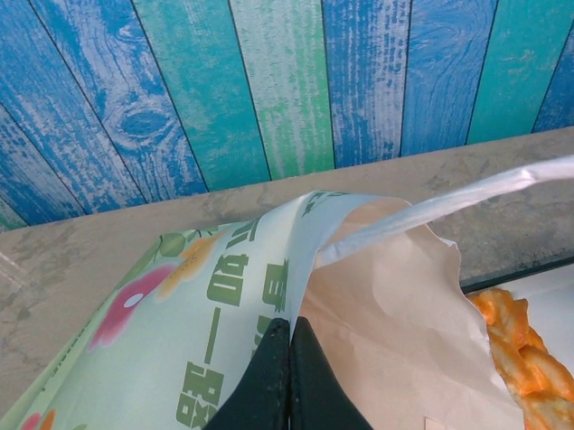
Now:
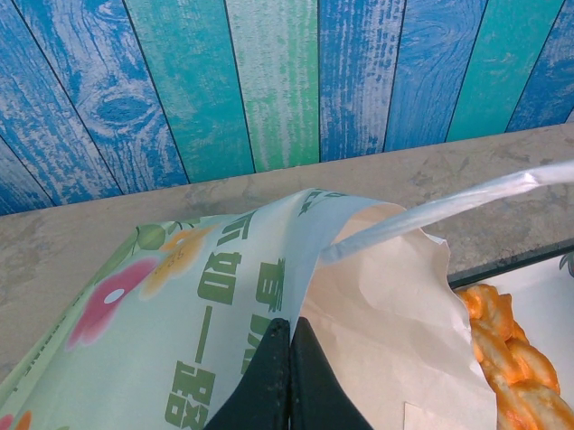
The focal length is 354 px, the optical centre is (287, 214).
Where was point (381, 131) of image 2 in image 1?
[396, 136]
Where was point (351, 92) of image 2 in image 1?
[362, 98]
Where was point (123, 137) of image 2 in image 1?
[145, 149]
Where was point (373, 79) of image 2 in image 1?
[384, 83]
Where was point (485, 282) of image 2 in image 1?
[500, 286]
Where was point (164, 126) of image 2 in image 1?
[183, 137]
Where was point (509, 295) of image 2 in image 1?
[525, 301]
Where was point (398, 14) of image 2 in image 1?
[404, 17]
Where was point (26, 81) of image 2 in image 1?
[59, 101]
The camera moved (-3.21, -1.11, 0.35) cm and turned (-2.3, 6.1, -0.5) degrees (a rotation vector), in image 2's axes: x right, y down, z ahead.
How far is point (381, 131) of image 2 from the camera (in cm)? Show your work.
In image 1: (396, 136)
Lens distortion: small
Corrected for the turn = (396, 136) rotated by (2.3, -6.1, 0.5) degrees = (357, 124)
Shift in x = 357 - 381 = -24 px
Pixels from centre = 357 - 287 = 70 px
Depth = (focal length · move right - pixels from centre · move ahead) / shift = (354 · (-3.21) - 70 · 0.35) / (-24) = (-1136.34 - 24.5) / (-24) = -1160.84 / (-24) = 48.4 cm
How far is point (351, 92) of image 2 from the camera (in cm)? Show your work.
In image 1: (362, 98)
Lens distortion: small
Corrected for the turn = (362, 98) rotated by (2.3, -6.1, 0.5) degrees = (325, 85)
Shift in x = 325 - 351 = -26 px
Pixels from centre = 325 - 287 = 38 px
Depth = (focal length · move right - pixels from centre · move ahead) / shift = (354 · (-3.21) - 38 · 0.35) / (-26) = (-1136.34 - 13.3) / (-26) = -1149.64 / (-26) = 44.2 cm
